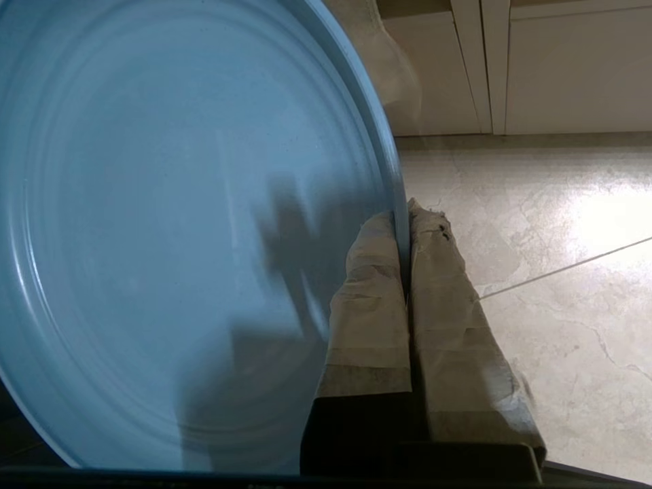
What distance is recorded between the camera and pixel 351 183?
0.14 m

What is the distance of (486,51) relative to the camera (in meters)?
0.29

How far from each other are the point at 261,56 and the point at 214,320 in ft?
0.34

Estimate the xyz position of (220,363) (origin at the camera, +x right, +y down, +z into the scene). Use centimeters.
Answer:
(-4.3, 4.9, 18.4)

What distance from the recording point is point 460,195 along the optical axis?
630 millimetres

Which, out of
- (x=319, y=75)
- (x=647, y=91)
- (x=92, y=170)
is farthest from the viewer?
(x=647, y=91)

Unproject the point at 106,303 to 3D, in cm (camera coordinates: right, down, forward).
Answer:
(-9.5, 2.6, 19.7)

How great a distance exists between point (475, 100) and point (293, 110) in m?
0.33

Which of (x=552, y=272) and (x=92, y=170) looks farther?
(x=552, y=272)

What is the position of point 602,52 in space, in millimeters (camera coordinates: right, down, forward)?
(190, -132, 281)

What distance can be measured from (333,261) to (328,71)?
0.06m

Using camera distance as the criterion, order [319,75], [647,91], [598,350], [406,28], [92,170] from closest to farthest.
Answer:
[319,75], [92,170], [406,28], [647,91], [598,350]

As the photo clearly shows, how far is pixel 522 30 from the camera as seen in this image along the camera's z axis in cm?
25.7

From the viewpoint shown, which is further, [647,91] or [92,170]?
[647,91]

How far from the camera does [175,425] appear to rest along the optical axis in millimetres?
191

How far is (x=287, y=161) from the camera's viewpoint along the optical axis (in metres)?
0.15

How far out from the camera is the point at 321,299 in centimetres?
15.9

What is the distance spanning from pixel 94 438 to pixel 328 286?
0.12 m

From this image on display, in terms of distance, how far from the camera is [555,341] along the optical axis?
1.945 feet

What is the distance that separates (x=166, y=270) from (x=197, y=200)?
3.4 centimetres

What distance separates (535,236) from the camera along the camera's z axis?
0.59 metres

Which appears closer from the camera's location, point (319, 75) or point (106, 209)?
point (319, 75)

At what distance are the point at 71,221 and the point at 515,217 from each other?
55.7 centimetres
